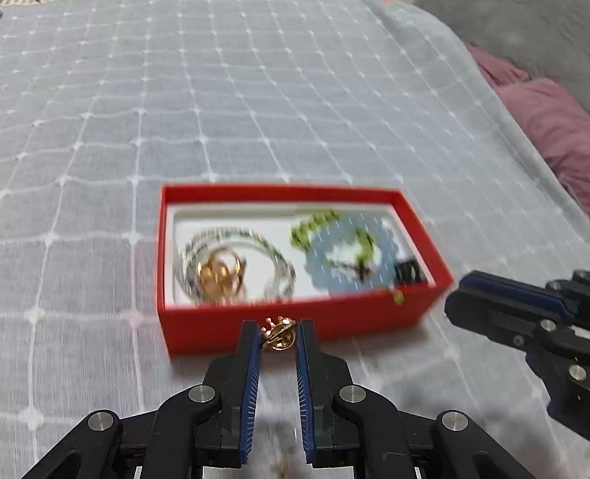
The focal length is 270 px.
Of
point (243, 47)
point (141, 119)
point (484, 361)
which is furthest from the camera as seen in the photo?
point (243, 47)

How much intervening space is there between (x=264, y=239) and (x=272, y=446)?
0.414 ft

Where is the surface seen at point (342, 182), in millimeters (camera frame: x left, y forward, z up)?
(-51, 341, 61)

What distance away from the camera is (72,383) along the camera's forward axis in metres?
0.143

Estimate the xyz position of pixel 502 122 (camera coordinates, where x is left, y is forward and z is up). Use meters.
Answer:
(-0.435, 0.544, 0.242)

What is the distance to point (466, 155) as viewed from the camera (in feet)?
1.579

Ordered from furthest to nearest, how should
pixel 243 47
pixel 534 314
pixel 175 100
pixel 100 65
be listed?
pixel 243 47
pixel 100 65
pixel 175 100
pixel 534 314

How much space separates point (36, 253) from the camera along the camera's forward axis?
0.191 meters

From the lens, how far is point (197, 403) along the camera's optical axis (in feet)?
0.235

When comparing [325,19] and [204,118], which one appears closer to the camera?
[204,118]

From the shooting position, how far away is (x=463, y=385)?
203mm

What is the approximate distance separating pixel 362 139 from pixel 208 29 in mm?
423

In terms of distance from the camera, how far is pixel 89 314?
178 mm

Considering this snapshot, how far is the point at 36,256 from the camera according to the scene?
0.622ft

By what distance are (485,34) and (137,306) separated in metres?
1.432

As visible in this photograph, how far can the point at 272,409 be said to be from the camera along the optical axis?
0.171 metres

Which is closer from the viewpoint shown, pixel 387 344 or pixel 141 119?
pixel 387 344

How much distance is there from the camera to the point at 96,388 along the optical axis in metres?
0.147

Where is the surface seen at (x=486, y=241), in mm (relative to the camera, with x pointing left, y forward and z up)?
(-225, 333, -3)

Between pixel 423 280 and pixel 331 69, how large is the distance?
543 mm

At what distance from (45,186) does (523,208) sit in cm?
61.6

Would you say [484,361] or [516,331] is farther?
[484,361]

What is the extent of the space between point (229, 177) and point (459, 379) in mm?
265
